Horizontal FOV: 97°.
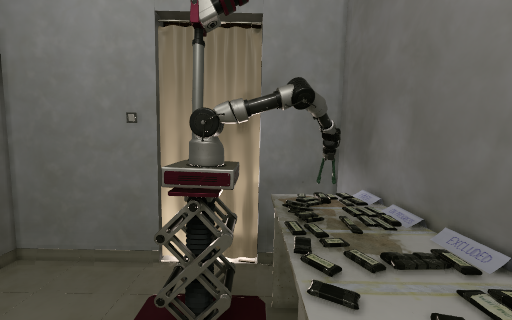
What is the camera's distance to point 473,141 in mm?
738

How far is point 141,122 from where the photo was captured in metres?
1.866

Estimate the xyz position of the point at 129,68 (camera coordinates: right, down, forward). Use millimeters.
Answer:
(-1018, -736, 1824)

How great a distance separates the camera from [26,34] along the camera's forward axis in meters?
1.793

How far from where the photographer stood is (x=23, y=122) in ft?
6.100

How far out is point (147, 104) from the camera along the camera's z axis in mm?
1853

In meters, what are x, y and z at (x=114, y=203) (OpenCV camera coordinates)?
(-1.204, 0.370, 1.931)

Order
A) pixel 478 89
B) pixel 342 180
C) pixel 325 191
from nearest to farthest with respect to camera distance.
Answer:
pixel 478 89
pixel 342 180
pixel 325 191

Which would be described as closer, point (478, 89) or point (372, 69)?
point (478, 89)

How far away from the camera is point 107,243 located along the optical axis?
6.445 ft

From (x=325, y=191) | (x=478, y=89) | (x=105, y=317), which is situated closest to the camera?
(x=478, y=89)

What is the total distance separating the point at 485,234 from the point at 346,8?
5.902 feet

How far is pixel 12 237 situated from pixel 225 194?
1.836 metres

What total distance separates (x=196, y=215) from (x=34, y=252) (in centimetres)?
208.3

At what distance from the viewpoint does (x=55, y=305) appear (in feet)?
4.783

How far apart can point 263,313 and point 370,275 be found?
70.8 cm

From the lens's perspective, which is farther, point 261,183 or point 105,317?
point 261,183

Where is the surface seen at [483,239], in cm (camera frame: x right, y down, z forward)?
(70.2, 24.5, 70.0)

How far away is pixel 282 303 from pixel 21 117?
2481 millimetres

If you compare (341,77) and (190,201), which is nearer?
(190,201)

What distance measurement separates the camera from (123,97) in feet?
6.056

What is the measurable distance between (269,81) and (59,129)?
1.770 meters

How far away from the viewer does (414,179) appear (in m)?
1.005
